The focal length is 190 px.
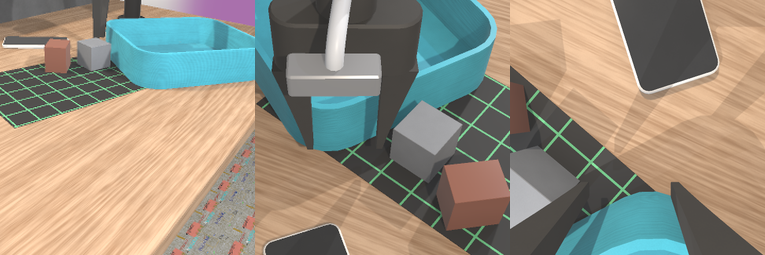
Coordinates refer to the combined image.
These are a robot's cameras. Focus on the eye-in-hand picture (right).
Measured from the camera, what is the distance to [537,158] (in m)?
0.17

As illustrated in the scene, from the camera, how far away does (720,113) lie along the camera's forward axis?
7.11 inches

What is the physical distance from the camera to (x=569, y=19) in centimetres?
17.9

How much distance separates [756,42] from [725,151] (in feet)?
0.34

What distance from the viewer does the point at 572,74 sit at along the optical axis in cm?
18.2

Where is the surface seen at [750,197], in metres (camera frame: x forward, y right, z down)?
(0.184, 0.109, 0.067)

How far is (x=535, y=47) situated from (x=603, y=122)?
93mm

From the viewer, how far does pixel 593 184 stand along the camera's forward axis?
186 mm

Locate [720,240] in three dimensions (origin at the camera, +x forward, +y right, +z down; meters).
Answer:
(0.082, 0.035, 0.048)

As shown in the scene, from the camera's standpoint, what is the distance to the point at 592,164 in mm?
185

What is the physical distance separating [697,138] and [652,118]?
4.7 cm

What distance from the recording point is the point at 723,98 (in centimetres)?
18.0

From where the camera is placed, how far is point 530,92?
183mm

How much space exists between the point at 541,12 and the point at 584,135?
119mm

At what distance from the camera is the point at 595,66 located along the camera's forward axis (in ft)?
0.59

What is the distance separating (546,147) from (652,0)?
0.17 metres

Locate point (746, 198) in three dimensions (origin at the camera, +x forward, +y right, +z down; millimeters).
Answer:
(184, 105, 68)
